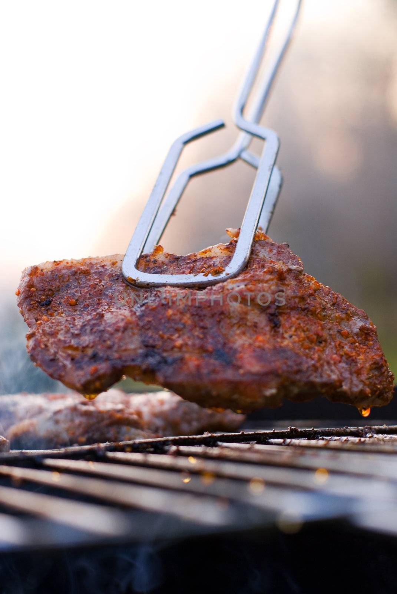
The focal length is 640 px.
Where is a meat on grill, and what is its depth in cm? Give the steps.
Position in the image: (203, 331)
Endpoints: (19, 307), (381, 352)
Size in the image = √((381 − 19)² + (352 − 307)²) = 365 px
Physical size ≈ 16.5 cm
Distance from the camera = focal length × physical size / size in the image = 640 × 16.5 / 365 = 28.9 cm
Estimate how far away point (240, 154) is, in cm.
36.9
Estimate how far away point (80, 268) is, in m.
0.325
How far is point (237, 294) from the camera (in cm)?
29.0
